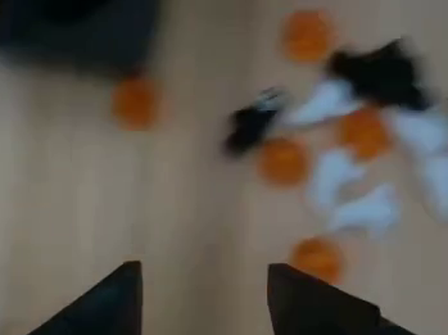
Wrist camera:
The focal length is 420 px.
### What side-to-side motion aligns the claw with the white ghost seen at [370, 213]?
Right by 7.6 centimeters

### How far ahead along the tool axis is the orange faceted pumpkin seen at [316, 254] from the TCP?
About 7.6 centimeters

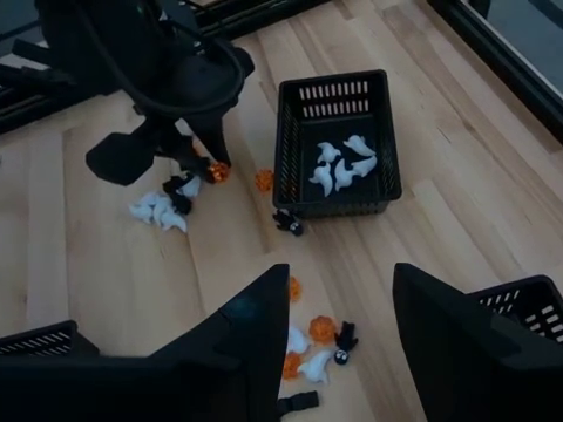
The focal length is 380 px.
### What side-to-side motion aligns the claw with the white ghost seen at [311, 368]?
Left by 0.8 centimeters

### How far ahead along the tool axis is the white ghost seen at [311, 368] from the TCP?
About 15.1 centimeters

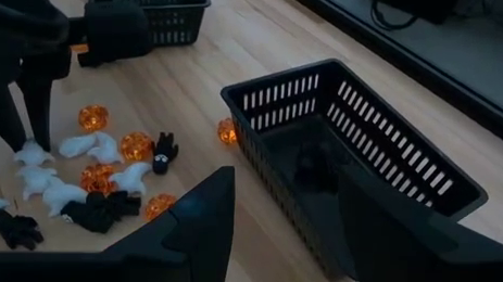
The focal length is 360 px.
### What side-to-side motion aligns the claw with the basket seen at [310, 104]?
Right by 3.8 centimeters

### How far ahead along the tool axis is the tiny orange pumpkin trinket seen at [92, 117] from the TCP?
About 17.7 centimeters

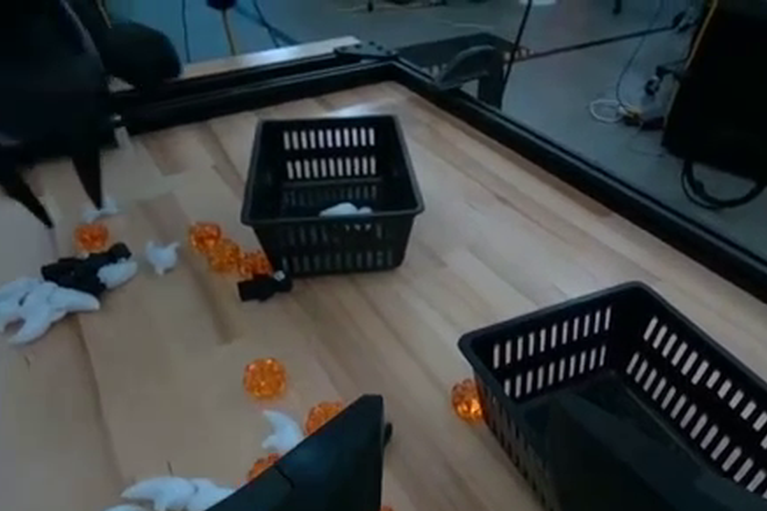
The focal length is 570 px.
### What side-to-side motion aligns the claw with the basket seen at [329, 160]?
Left by 8.0 centimeters

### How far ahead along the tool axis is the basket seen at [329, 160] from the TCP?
About 36.6 centimeters

